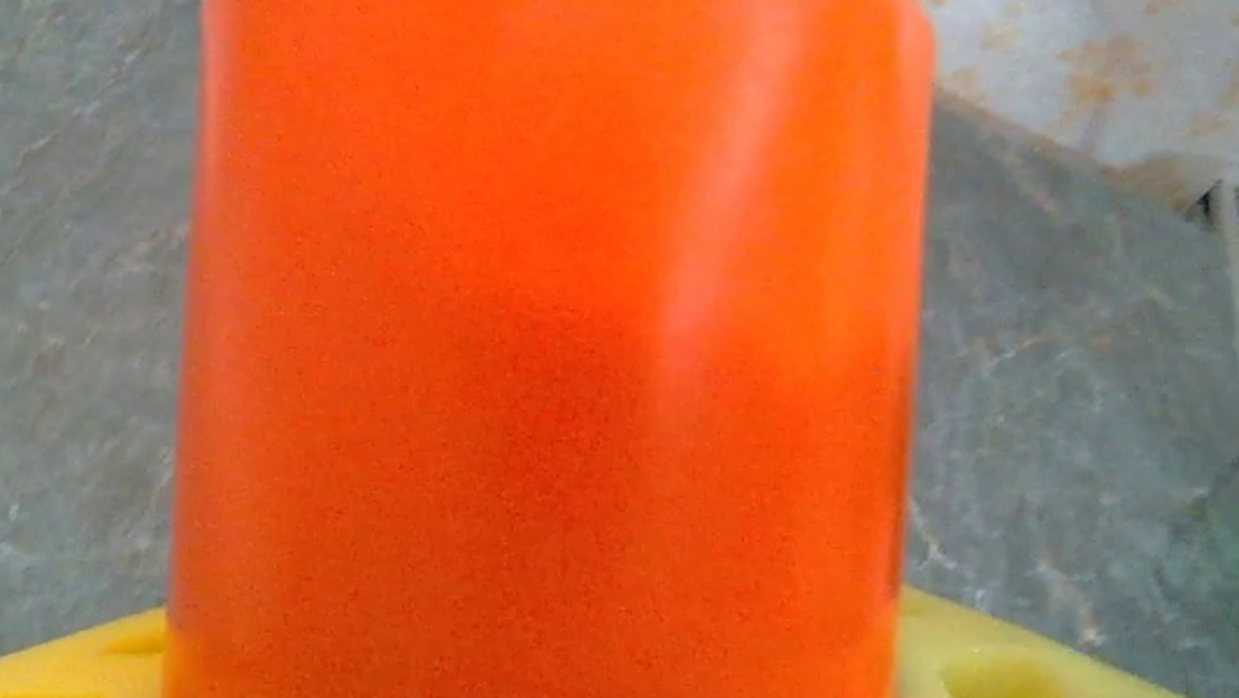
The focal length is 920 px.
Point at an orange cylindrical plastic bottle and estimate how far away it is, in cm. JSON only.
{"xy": [554, 315], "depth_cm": 5.0}
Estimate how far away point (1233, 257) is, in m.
0.552
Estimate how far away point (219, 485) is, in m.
0.058
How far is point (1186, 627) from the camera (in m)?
0.370
